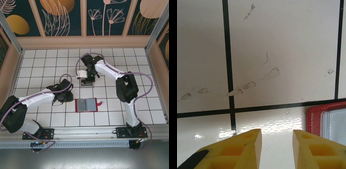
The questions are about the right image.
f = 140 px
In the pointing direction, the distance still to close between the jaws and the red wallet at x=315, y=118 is 0.03 meters.
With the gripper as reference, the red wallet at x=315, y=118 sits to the right.
